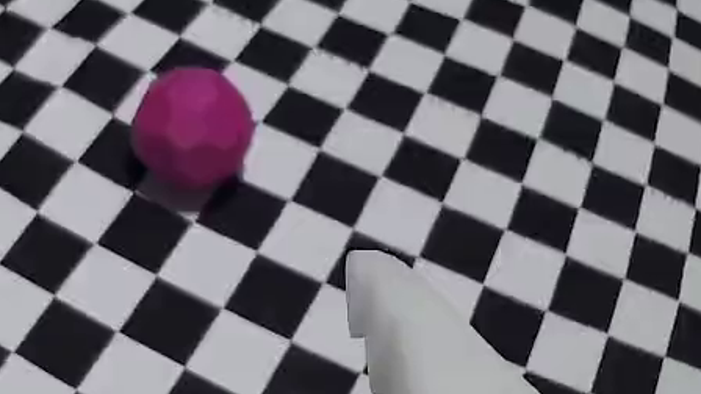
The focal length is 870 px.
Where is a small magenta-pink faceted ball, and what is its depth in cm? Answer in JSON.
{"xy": [194, 125], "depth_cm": 22.3}
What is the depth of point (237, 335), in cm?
21.7
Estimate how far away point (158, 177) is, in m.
0.234
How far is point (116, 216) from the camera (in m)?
0.238
